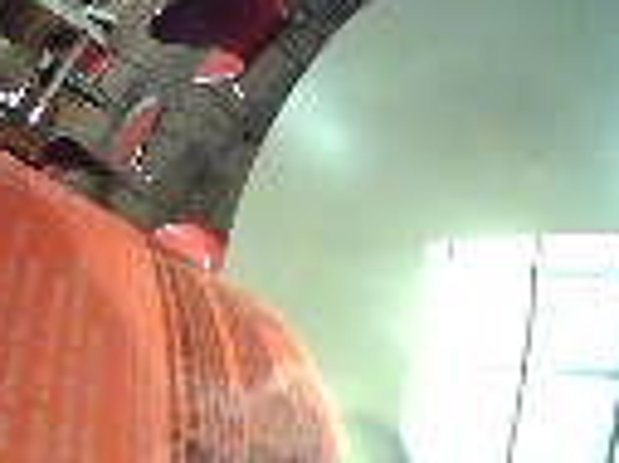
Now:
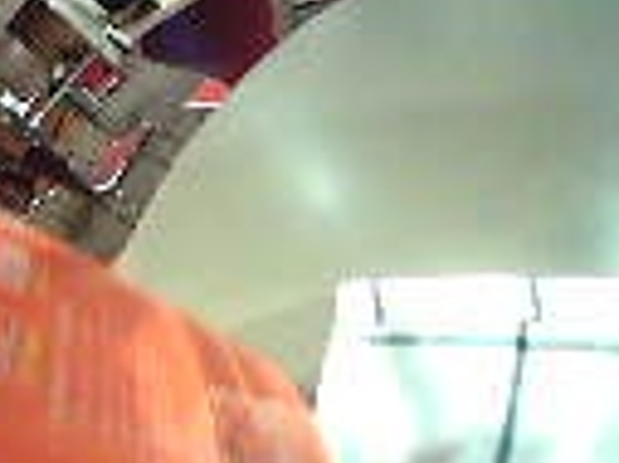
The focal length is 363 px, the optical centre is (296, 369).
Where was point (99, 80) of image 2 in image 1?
[94, 63]
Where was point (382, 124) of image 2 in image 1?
[433, 129]
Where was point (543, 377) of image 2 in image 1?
[547, 290]
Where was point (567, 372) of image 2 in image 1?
[559, 287]
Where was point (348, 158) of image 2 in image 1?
[414, 156]
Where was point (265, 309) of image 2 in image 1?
[376, 263]
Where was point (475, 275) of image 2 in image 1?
[506, 236]
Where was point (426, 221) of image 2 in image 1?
[473, 203]
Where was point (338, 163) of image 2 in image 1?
[407, 160]
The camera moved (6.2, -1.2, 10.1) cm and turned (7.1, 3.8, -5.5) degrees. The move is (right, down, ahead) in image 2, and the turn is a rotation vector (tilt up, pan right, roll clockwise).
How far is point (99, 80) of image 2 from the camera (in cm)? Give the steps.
Same point in image 1: (94, 63)
Lens distortion: too large to triangulate
Estimated depth ~ 286.7 cm
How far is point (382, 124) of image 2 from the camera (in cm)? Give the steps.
Same point in image 1: (433, 129)
Lens distortion: too large to triangulate
Estimated depth ~ 18.1 cm
